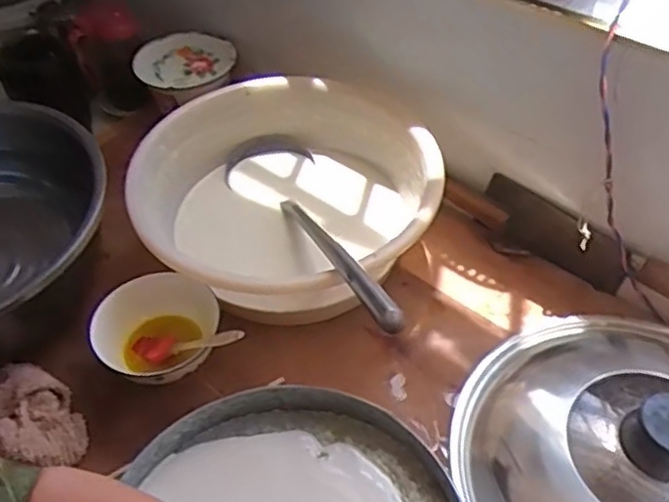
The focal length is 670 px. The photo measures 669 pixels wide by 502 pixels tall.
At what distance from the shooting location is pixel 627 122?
0.646 m

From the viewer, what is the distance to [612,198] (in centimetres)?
70.3

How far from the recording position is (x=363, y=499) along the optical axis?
63.2 cm

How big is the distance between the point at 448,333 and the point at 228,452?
28.3cm

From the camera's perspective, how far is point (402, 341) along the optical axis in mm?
769

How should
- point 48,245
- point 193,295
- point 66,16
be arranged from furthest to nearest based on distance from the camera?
point 66,16 → point 48,245 → point 193,295

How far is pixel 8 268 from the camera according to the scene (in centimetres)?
82.8

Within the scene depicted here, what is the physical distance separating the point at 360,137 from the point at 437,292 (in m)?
0.256

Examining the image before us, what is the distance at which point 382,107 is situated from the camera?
87.8 centimetres

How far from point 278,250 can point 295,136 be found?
0.187 m

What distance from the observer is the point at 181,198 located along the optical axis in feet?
3.025

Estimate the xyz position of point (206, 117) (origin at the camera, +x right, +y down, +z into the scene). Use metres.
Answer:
(-0.170, -0.177, 0.885)

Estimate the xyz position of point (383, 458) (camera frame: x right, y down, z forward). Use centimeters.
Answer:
(4.8, 20.5, 65.8)

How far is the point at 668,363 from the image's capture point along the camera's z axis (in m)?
0.694

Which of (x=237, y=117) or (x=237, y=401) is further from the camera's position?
(x=237, y=117)

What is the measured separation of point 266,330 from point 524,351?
0.957 feet

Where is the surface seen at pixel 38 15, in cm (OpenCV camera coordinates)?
(-56.6, -45.1, 127.4)

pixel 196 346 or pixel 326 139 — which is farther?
pixel 326 139

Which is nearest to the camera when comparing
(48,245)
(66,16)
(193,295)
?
(193,295)

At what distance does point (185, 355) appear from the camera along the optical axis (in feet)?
2.313

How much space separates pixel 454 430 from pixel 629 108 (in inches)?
14.08

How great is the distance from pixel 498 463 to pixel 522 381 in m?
0.089

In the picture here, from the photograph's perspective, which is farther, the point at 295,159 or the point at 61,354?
the point at 295,159
